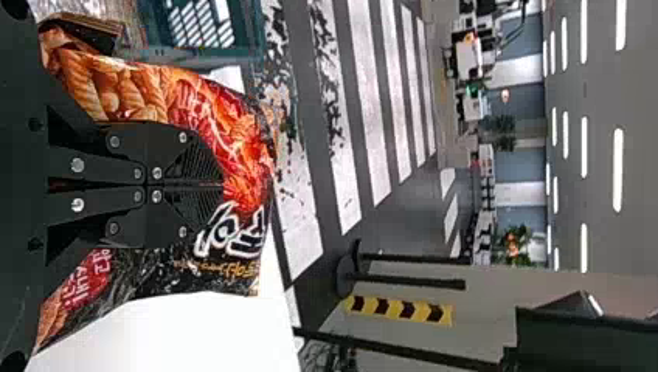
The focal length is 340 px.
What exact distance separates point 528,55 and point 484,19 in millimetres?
5048

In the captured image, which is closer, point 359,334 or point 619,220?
point 359,334

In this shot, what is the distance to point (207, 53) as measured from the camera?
30.4 cm

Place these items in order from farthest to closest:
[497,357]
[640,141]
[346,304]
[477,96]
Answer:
[477,96] > [640,141] > [346,304] > [497,357]

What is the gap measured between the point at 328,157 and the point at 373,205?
0.975 metres

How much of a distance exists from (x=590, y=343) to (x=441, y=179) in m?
5.495

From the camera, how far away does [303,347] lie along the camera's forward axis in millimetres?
2108

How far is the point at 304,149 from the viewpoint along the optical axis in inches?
86.46

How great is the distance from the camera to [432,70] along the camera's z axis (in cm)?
604.5

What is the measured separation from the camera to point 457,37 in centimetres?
803.3

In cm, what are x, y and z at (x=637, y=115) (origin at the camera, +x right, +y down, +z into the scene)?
(396.6, -89.1, 429.8)

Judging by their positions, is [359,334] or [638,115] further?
[638,115]

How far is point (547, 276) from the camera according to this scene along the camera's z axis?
250.7 centimetres

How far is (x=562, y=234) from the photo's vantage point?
382.87 inches

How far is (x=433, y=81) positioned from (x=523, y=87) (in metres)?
8.433

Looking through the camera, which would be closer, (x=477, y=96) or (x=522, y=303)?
(x=522, y=303)

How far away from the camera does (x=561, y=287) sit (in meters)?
2.336

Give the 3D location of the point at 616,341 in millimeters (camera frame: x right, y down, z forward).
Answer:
(1074, 589, 1247)

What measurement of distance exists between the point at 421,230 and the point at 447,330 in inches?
106.23

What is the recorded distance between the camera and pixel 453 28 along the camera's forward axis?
8.010m

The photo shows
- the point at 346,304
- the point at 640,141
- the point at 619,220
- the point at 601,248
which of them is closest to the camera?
the point at 346,304

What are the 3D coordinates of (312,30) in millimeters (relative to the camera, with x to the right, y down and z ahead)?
(-115, -1085, 2353)

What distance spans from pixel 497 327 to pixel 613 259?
187.09 inches
